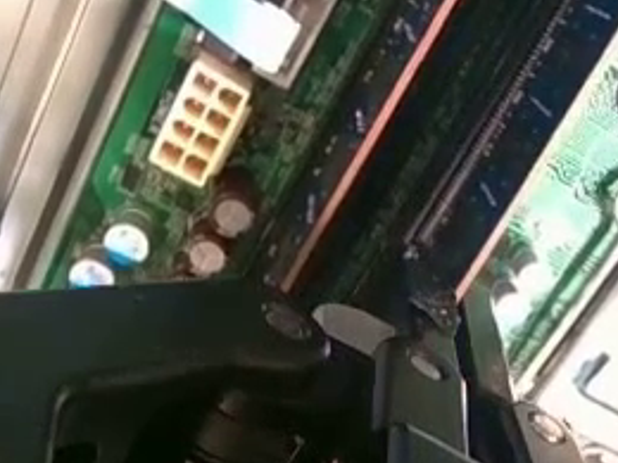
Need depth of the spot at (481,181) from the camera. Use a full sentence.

The spot at (481,181) lies at roughly 15.2 cm from the camera.

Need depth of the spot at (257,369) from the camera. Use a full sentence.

The spot at (257,369) lies at roughly 10.2 cm from the camera.

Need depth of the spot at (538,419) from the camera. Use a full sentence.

The spot at (538,419) lies at roughly 12.5 cm from the camera.

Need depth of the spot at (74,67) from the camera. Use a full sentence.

The spot at (74,67) lies at roughly 18.0 cm from the camera.

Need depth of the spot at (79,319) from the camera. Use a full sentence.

The spot at (79,319) lies at roughly 9.6 cm from the camera.

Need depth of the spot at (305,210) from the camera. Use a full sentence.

The spot at (305,210) lies at roughly 15.6 cm from the camera.

